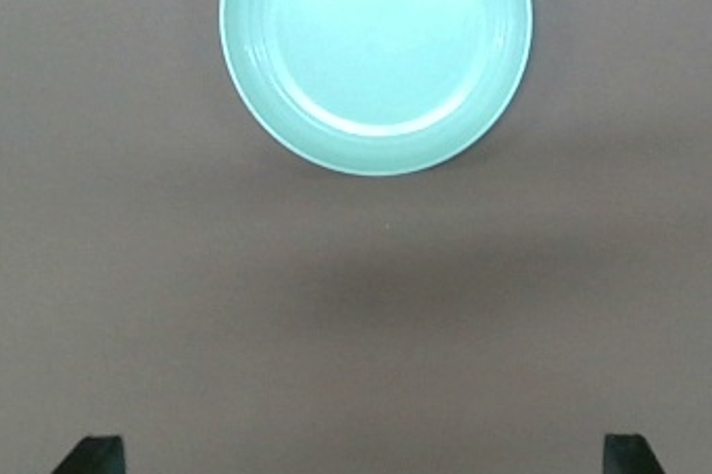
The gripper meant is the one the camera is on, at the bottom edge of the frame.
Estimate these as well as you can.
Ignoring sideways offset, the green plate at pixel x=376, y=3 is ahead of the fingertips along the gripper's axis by 375 mm.
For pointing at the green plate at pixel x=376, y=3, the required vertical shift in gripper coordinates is up.
